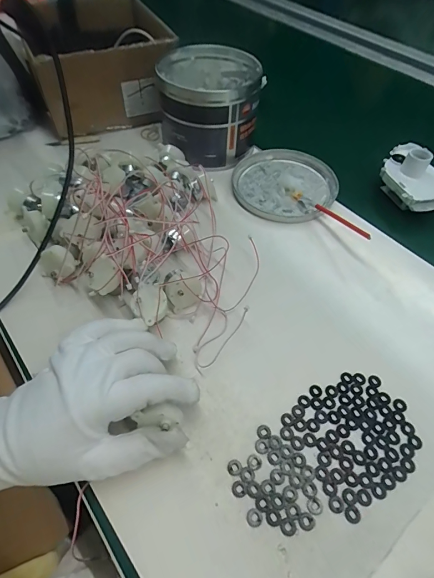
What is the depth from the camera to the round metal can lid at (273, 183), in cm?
45.8
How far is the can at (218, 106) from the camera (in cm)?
47.5
